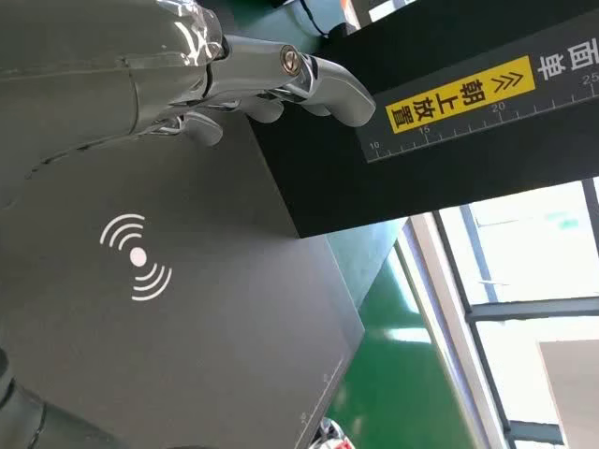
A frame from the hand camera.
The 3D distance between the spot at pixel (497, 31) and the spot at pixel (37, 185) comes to 11.6 inches.
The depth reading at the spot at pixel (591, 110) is 10.4 inches.
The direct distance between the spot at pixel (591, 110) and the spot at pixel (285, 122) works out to 8.8 inches.
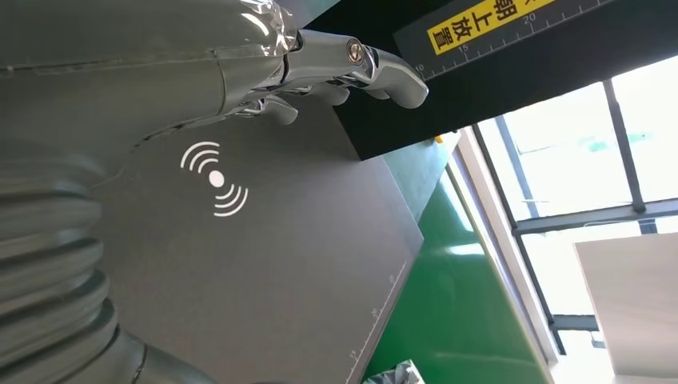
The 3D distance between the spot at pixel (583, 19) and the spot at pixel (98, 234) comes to 13.3 inches.
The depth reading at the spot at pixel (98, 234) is 6.8 inches.
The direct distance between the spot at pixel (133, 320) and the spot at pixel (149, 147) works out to 3.9 inches.
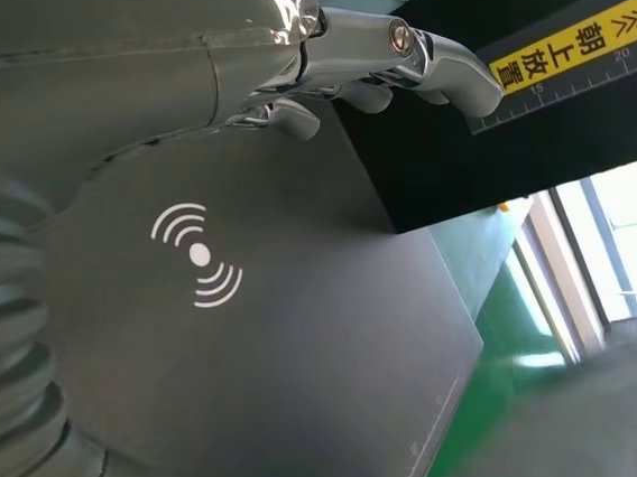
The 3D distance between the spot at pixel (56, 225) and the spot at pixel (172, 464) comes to 4.2 inches.
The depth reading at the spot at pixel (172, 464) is 8.2 inches.
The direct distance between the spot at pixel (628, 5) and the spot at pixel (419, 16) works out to 5.0 inches.
